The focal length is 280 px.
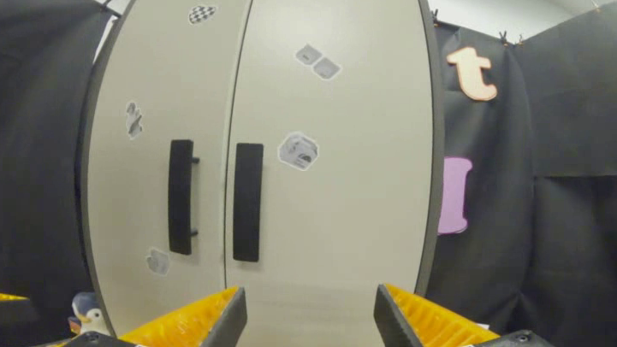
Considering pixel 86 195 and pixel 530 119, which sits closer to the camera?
pixel 86 195

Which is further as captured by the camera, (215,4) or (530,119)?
(530,119)

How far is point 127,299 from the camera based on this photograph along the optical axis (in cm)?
26.0

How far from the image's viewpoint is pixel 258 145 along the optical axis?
22.7cm

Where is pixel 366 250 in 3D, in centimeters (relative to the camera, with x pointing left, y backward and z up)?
(-5.6, -24.7, -8.4)

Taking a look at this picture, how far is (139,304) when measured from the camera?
0.847ft

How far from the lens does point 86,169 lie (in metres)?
0.27

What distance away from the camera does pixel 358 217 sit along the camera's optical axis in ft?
0.81

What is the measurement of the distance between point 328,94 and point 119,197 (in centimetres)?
26.3

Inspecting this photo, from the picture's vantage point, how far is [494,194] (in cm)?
74.1

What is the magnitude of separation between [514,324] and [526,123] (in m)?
0.89

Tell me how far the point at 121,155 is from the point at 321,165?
226mm

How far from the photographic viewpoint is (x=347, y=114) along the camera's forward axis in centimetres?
25.0

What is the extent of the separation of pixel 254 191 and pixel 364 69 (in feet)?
0.56

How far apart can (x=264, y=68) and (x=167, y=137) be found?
0.417ft

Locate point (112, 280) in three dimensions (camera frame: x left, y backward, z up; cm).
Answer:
(25.5, -26.1, -15.5)

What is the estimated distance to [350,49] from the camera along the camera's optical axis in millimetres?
252

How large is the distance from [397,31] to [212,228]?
0.31m

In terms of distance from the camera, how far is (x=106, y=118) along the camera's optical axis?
0.861 ft

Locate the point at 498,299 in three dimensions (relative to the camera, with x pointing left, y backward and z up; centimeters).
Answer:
(-70.8, -72.7, -51.9)
